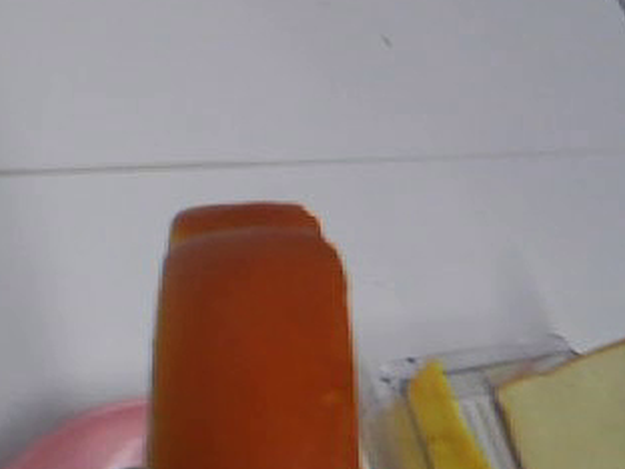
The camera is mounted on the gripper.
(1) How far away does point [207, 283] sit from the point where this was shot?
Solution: About 88 mm.
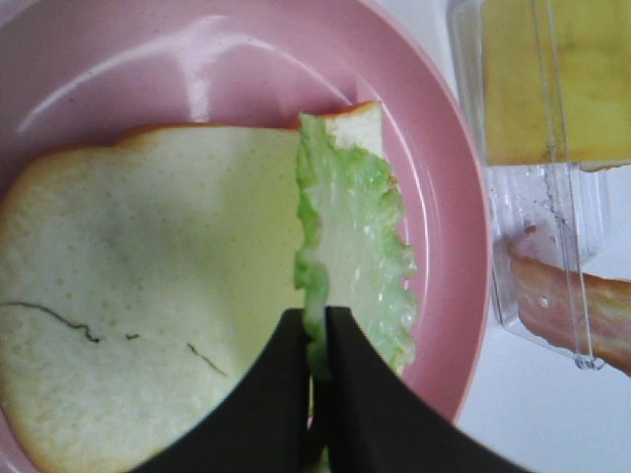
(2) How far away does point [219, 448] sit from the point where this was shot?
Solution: About 64 mm.
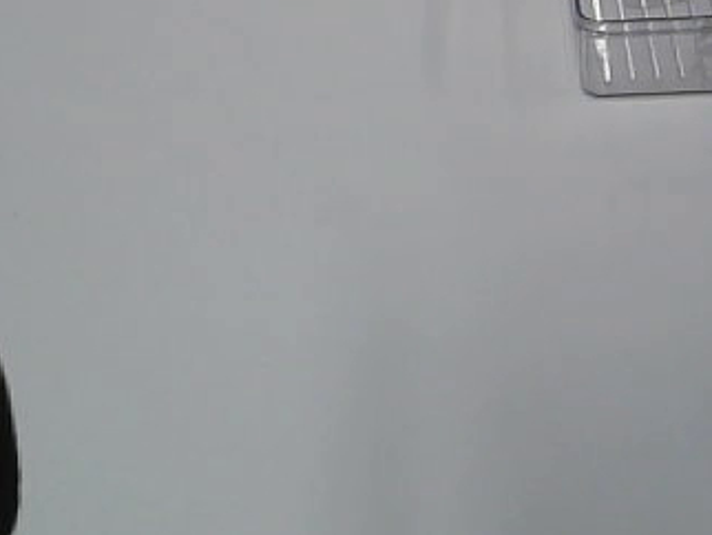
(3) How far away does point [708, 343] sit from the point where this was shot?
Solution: About 396 mm.
